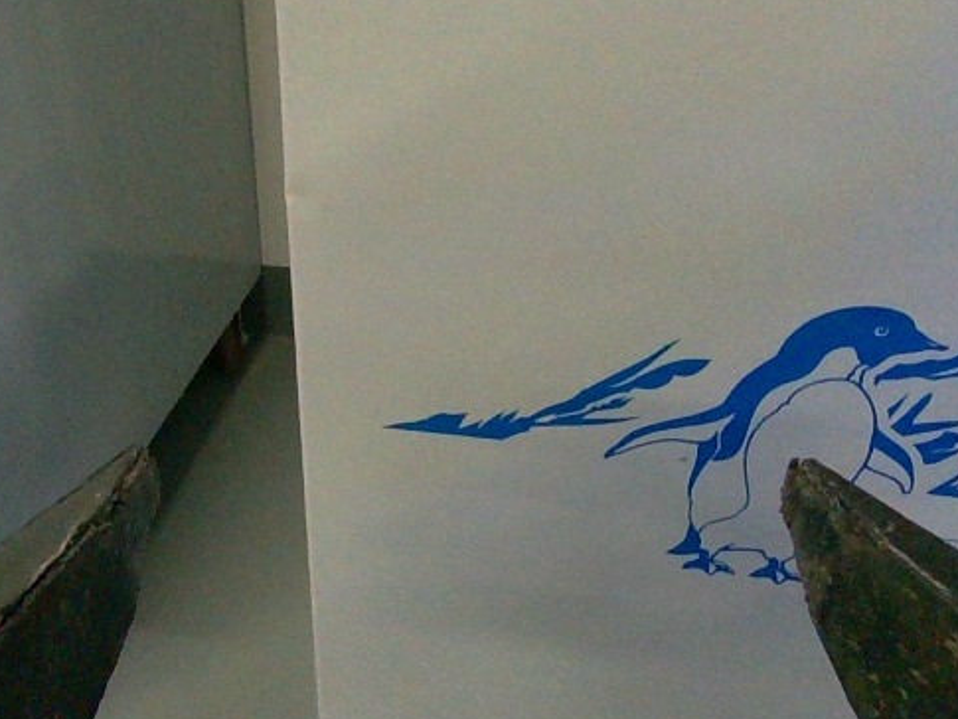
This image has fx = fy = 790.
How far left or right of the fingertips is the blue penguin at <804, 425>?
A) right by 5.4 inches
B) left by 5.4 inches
A)
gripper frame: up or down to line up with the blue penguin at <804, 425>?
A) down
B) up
A)
